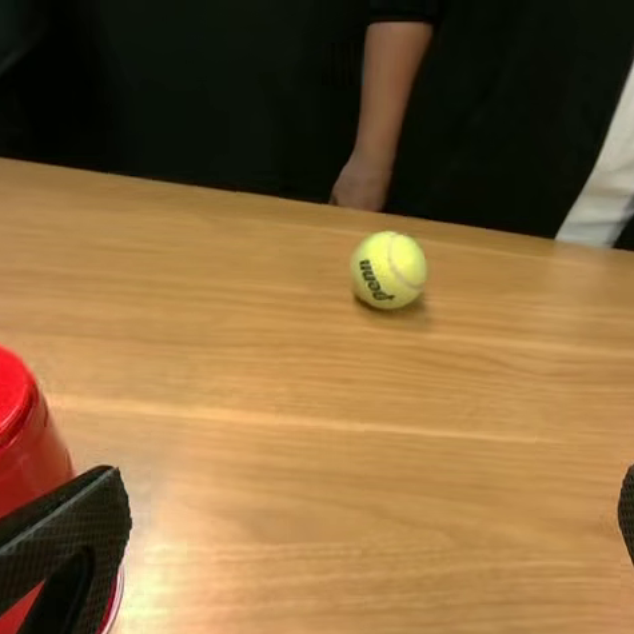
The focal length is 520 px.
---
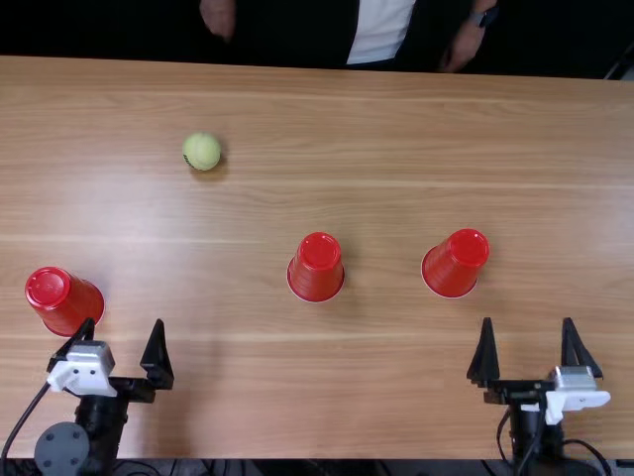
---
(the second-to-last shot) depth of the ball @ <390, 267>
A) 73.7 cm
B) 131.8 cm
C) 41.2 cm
C)
